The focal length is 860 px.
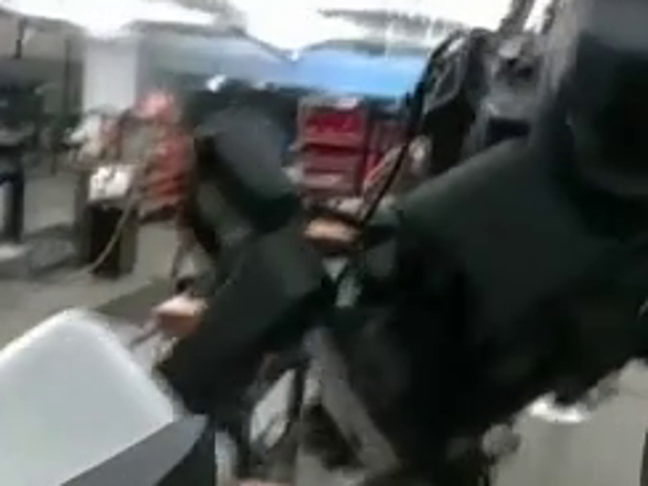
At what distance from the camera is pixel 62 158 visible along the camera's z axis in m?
5.296

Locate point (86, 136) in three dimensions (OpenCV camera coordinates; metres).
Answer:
(-1.414, -0.624, 5.286)

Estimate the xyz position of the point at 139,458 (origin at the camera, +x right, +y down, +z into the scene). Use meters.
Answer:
(-0.019, 0.023, 0.090)

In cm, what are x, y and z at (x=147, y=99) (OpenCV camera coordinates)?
(-104.6, -84.4, 527.6)

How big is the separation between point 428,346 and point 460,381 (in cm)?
1.3

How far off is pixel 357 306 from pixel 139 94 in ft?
17.139

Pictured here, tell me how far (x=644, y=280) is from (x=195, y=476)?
165 millimetres

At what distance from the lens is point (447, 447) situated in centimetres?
23.4

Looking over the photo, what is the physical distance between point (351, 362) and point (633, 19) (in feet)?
0.382

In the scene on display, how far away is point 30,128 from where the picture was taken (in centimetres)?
525.6

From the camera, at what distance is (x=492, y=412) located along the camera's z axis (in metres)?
0.236

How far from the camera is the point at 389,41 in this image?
204.79 inches

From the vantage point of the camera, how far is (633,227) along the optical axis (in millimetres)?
223

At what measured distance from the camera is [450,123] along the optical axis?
0.870ft

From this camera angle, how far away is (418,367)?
0.772 feet

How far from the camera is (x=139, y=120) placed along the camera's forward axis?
528.6 cm
